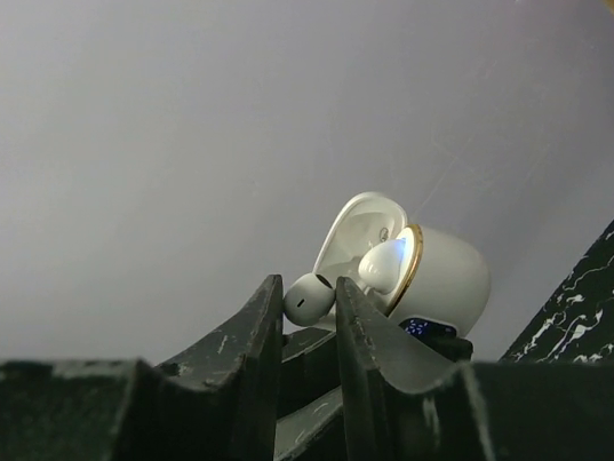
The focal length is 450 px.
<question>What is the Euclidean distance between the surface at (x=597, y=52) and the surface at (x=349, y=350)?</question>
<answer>Roughly 25.6 inches in a straight line.</answer>
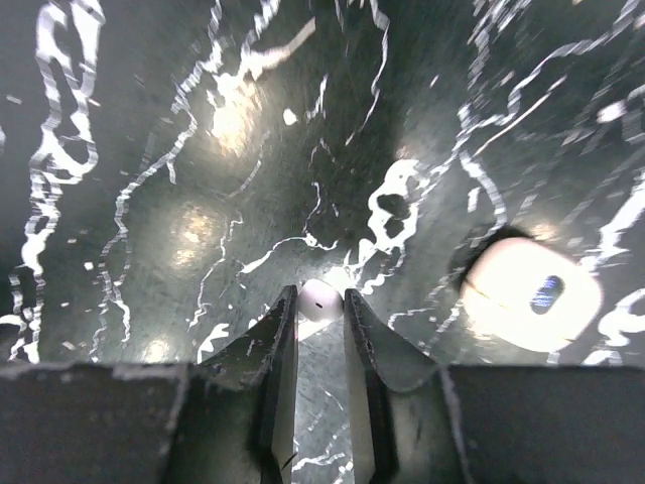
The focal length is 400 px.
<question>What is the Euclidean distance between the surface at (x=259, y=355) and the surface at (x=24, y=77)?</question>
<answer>Roughly 7.4 inches in a straight line.</answer>
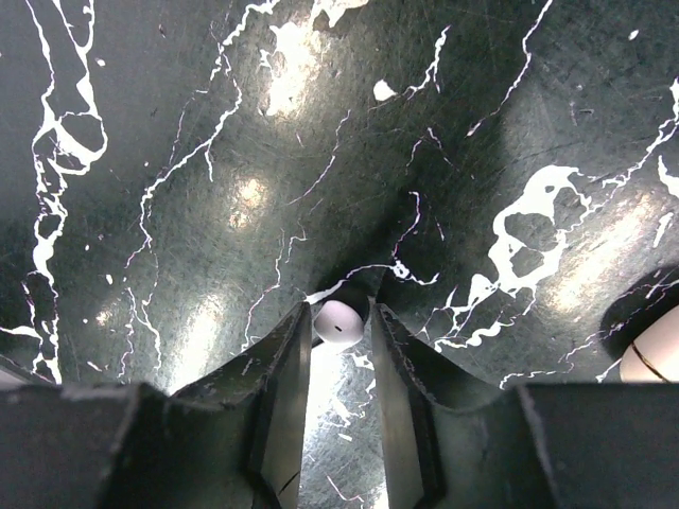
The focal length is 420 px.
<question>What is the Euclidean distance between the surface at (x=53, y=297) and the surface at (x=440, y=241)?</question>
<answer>Roughly 6.7 inches in a straight line.</answer>
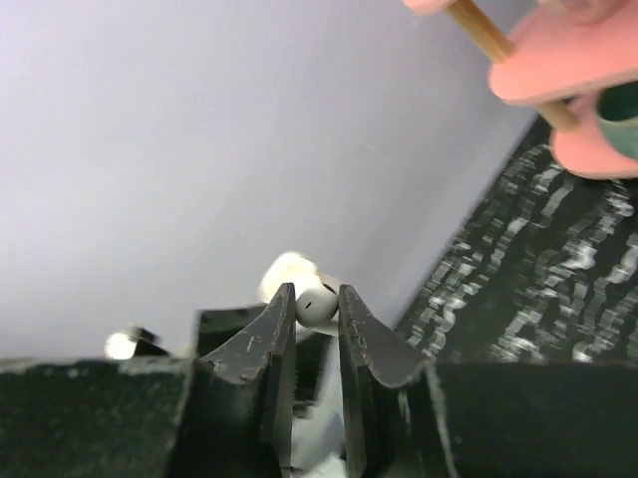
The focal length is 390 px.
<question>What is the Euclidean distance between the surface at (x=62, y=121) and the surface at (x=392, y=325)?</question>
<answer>Roughly 25.2 inches in a straight line.</answer>
